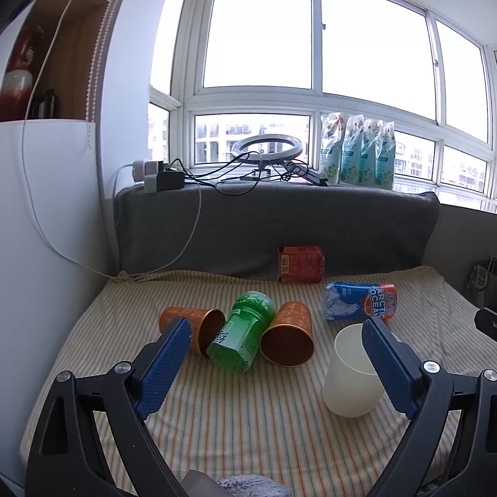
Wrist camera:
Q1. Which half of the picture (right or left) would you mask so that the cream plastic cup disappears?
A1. Right

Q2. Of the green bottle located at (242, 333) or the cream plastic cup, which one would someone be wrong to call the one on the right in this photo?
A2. The green bottle

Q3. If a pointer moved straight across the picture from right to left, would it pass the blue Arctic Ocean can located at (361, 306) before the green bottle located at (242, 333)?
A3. Yes

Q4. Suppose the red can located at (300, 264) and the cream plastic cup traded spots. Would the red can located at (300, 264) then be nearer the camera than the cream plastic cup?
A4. Yes

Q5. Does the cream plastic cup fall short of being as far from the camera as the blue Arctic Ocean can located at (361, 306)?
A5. Yes

